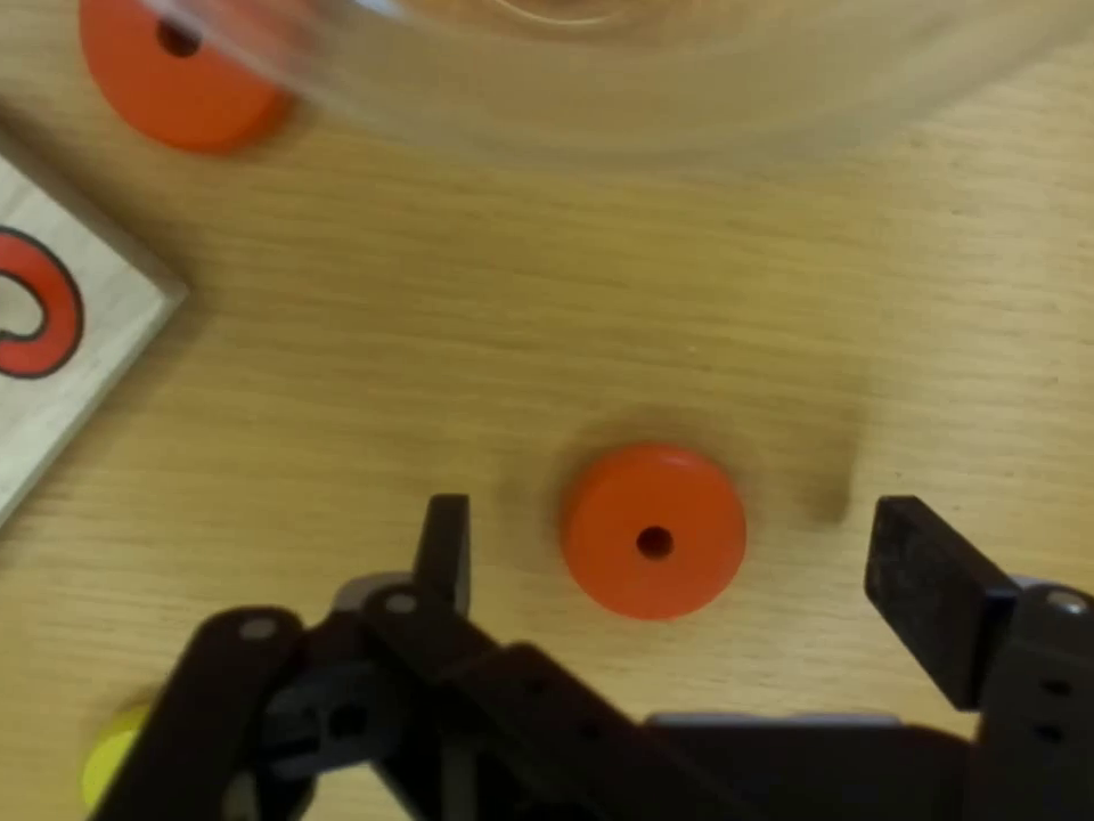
Q: To pick up the round orange token near (653, 537), how wide is it across? Use millimeters. Number only.
A: 37
Q: Please report the distance between the lens and the round orange token near (653, 537). Use millimeters. Number only.
A: 175
